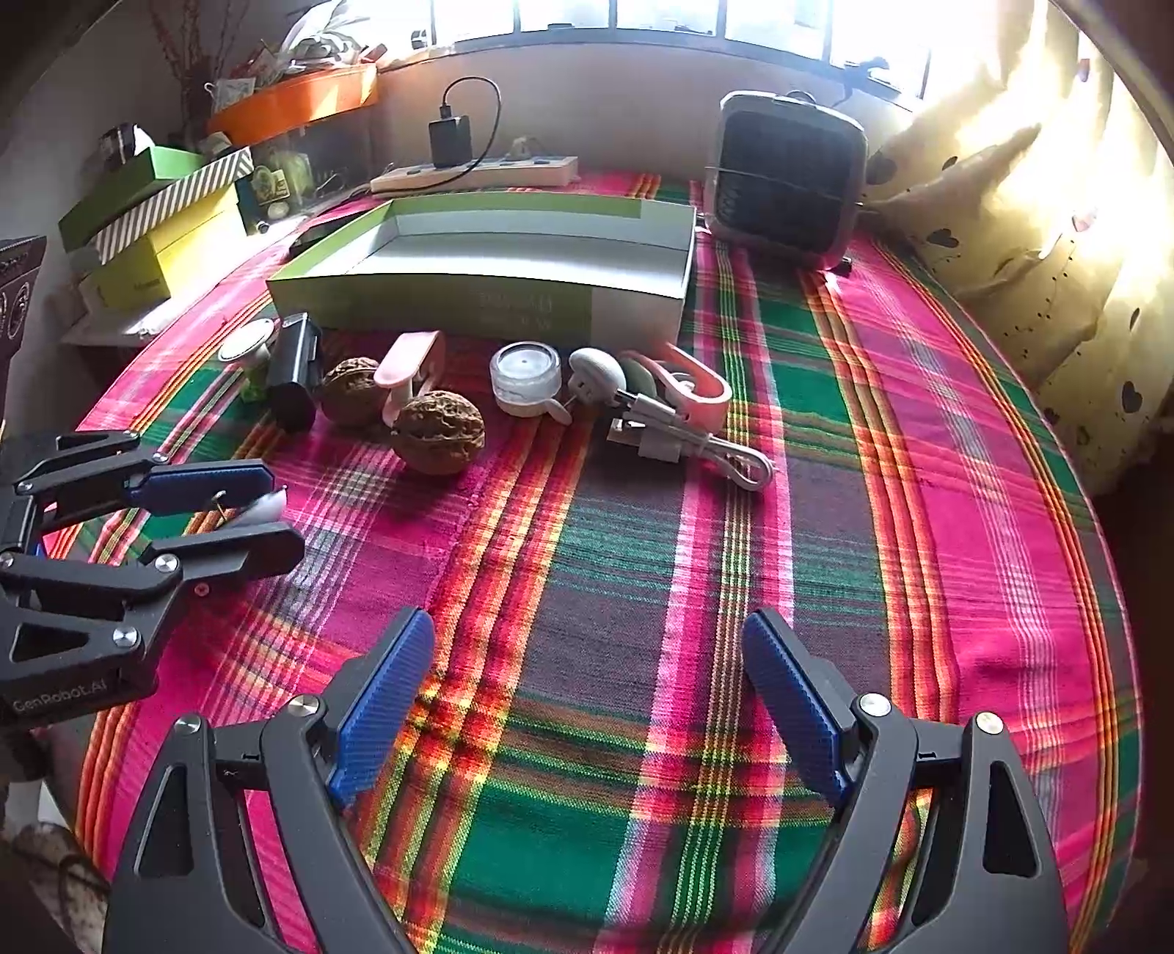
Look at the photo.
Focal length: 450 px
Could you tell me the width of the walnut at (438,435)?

Approx. 1.2 inches

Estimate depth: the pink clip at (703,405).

Approx. 6.2 inches

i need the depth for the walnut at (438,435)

Approx. 5.5 inches

